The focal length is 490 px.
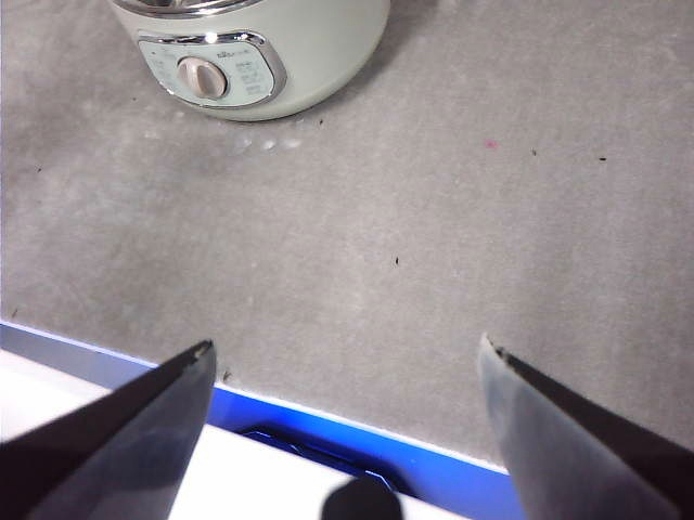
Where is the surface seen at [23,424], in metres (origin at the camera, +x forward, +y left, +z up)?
(0.397, 0.270, -0.135)

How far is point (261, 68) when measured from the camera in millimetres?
386

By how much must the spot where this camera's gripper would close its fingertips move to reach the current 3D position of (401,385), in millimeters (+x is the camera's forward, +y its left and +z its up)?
(231, -32, -63)

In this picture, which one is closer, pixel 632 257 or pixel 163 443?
pixel 163 443

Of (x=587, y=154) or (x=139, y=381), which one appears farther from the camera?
(x=587, y=154)

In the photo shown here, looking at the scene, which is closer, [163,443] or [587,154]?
[163,443]

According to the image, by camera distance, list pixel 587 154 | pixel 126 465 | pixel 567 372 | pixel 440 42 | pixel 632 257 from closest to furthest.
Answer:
pixel 126 465, pixel 567 372, pixel 632 257, pixel 587 154, pixel 440 42

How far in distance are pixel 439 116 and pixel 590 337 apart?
0.226 metres

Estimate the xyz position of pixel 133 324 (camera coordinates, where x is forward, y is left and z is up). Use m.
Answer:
(0.413, 0.187, -0.056)

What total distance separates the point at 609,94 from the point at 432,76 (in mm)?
154

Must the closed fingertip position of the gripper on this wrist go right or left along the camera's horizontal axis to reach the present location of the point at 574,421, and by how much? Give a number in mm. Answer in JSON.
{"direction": "right", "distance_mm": 39}

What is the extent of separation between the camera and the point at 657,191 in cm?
37.6

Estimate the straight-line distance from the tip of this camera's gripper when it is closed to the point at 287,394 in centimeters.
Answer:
25.9

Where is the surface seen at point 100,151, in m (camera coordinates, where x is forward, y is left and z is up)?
(0.497, 0.258, 0.109)

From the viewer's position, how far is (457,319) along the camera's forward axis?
0.366 meters

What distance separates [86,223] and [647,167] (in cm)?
49.2

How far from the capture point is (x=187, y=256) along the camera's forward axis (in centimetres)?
43.1

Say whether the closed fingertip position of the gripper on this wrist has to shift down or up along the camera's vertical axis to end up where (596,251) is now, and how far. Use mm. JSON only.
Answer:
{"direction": "up", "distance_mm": 34}

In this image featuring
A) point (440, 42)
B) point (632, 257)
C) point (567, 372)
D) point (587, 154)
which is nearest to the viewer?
point (567, 372)

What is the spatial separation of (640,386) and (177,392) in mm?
323

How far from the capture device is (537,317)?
13.98 inches

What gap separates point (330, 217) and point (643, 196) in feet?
0.810

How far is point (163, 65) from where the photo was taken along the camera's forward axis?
1.305 ft

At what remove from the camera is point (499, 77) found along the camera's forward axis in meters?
0.446

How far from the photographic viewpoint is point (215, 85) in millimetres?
396

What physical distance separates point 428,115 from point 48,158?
0.388 meters

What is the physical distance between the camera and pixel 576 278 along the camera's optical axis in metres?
0.361
